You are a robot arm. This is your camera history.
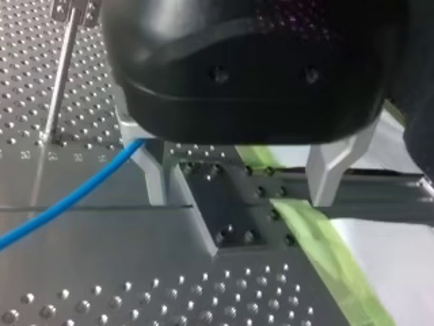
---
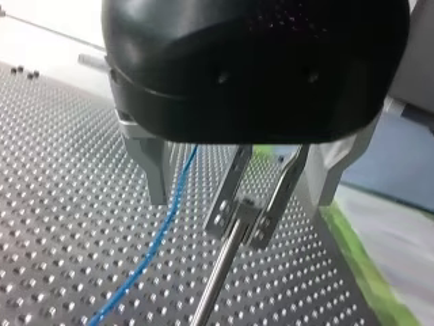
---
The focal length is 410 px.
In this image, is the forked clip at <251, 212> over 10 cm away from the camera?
Yes
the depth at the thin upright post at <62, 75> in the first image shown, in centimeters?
31.0 cm from the camera.
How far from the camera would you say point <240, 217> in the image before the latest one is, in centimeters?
That's 36.4 cm.
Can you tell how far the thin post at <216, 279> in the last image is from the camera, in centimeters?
Approximately 19.5 cm.
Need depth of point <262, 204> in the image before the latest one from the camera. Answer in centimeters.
The camera is 39.8 cm from point <262, 204> in the image before the latest one.
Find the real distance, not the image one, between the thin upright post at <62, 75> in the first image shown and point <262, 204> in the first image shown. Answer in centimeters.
About 21.1 cm apart.
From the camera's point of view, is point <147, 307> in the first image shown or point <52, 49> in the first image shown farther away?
Point <52, 49> in the first image shown, it's more distant.
